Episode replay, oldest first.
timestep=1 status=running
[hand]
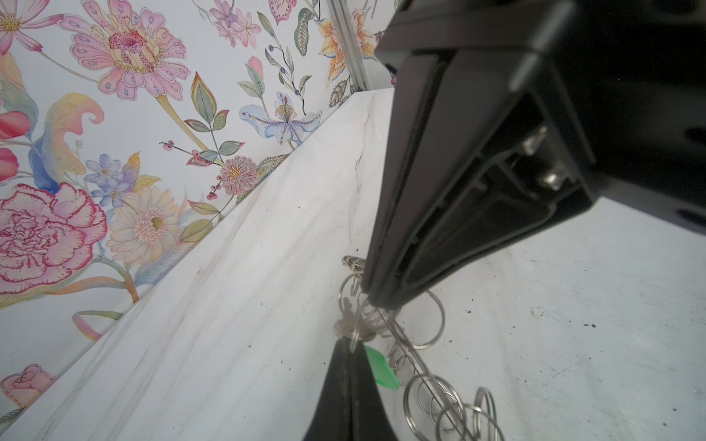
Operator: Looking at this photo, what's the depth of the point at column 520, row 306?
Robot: 21.8cm.
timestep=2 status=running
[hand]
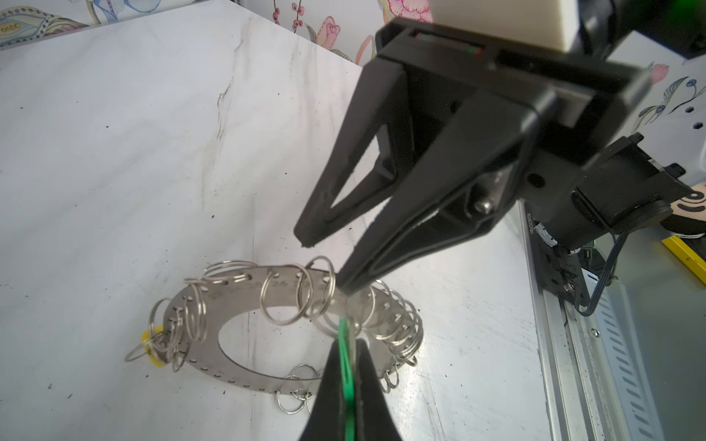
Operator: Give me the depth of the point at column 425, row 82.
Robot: 9.9cm.
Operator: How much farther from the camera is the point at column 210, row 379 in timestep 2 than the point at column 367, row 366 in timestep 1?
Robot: 10.2cm.
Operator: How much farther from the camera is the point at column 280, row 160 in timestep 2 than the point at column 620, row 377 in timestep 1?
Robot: 15.2cm.
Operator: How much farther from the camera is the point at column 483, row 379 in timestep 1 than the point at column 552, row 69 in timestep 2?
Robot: 11.4cm.
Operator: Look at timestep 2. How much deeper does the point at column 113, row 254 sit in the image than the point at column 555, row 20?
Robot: 13.0cm.
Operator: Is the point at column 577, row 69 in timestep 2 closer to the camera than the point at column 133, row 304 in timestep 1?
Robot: Yes.
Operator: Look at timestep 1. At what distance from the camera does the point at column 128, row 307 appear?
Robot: 46.5cm.
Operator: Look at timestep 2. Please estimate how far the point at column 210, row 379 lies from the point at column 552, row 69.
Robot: 25.0cm.
